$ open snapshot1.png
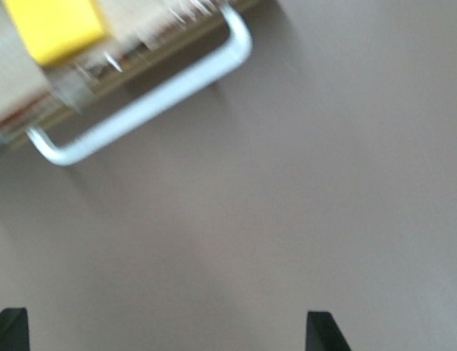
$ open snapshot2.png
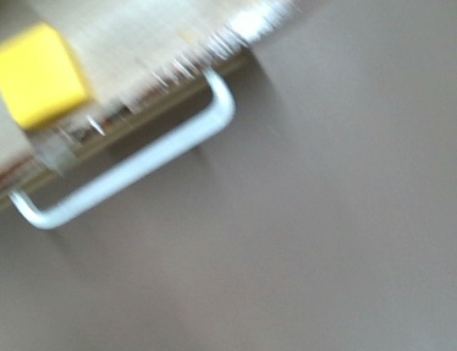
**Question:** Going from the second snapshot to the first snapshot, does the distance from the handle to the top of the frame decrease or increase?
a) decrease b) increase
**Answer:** a

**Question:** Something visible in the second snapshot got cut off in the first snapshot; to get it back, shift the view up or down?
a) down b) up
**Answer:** b

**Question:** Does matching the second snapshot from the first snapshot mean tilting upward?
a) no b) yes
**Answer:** b

